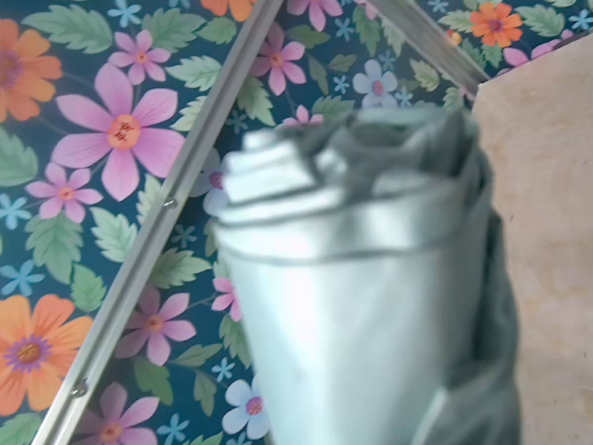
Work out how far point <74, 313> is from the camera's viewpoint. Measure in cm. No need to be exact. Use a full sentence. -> The camera is separated from point <74, 313> by 51 centimetres.
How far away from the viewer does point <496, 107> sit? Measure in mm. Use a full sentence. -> Point <496, 107> is at a depth of 606 millimetres.
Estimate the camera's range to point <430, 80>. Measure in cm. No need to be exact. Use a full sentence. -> In this image, the depth of point <430, 80> is roughly 69 centimetres.
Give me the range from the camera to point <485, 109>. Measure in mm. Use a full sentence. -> Looking through the camera, point <485, 109> is about 630 millimetres away.
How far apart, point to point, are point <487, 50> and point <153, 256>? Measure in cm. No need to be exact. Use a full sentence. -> As the crow flies, point <487, 50> to point <153, 256> is 59 centimetres.
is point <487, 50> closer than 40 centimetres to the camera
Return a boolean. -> False
